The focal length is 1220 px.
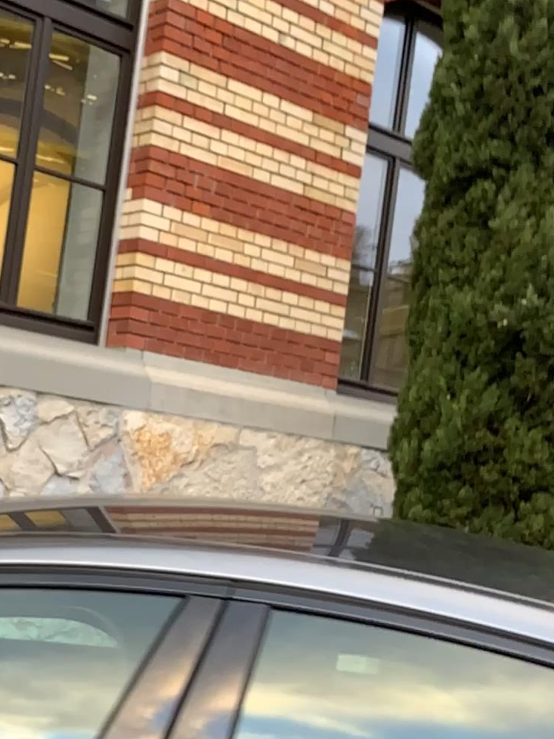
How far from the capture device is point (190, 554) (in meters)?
1.55

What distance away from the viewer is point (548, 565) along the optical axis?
1687mm

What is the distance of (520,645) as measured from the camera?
148cm

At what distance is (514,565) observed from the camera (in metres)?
1.67

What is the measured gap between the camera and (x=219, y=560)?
5.04 feet
